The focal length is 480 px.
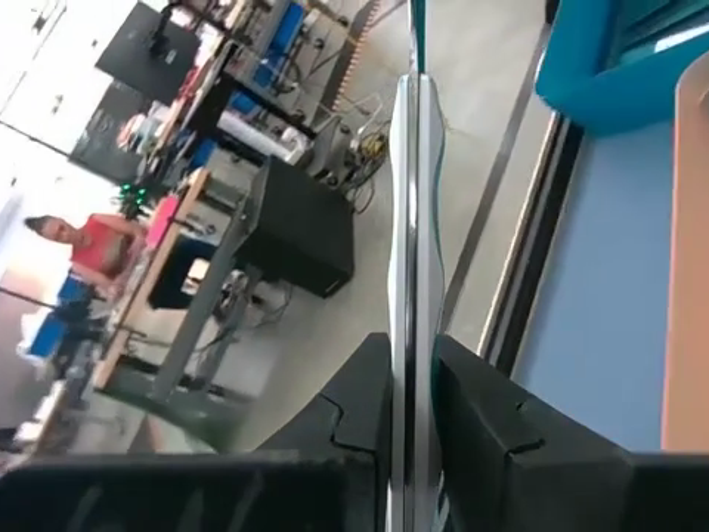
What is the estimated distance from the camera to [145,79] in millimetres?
2794

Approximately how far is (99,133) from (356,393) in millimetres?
4970

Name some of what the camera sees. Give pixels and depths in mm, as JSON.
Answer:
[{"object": "silver utensil", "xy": [409, 253], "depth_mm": 94}]

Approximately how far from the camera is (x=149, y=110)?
4607 mm

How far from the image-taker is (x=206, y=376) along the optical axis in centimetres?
289.0

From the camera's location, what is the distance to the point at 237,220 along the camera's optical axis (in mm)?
2532

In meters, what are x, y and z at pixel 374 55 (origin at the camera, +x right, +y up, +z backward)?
(0.151, 1.564, -3.560)

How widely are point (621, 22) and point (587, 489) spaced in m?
0.49

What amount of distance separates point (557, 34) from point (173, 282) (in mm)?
2807

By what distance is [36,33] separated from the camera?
4.11m

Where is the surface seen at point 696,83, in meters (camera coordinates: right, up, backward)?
(0.191, 0.102, -0.260)

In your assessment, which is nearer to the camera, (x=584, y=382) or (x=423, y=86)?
(x=423, y=86)

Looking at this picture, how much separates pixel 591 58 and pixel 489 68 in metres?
2.03

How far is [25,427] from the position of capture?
471.0 cm

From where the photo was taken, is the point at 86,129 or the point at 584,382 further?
the point at 86,129

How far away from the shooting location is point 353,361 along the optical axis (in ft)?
0.29

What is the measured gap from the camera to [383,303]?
2078 mm

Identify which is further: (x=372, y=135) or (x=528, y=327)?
(x=372, y=135)
